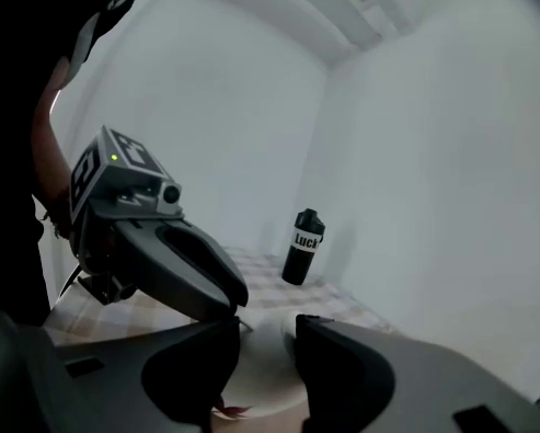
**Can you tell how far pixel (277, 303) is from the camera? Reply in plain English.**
31.8cm from the camera.

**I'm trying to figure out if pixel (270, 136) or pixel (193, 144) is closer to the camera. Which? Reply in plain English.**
Pixel (193, 144), I think.

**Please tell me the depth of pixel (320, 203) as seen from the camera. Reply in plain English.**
The depth is 64.1cm.

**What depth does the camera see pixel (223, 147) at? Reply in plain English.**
Somewhere near 61.4cm.

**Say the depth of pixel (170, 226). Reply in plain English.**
It's about 13.6cm away.

